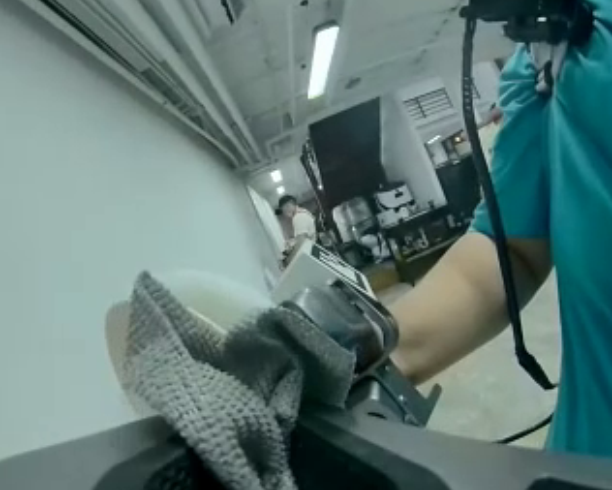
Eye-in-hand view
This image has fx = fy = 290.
How much distance lies between the spot at (14, 181) and the spot at (469, 413), point to point? Use cm. Leave out the unit.
Answer: 228.9
Need the closer of the spot at (47, 88) and the spot at (6, 330) to the camera.
Answer: spot at (6, 330)
Is the spot at (103, 419) at less than 100 centimeters from the camera? Yes or no?
Answer: yes
